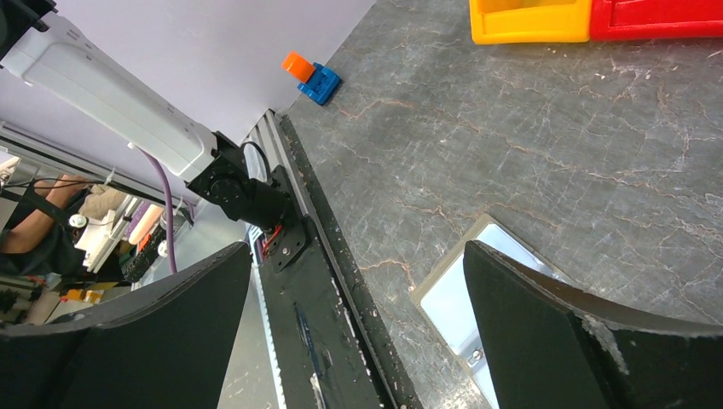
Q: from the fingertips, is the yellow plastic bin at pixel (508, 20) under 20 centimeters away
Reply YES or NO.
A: NO
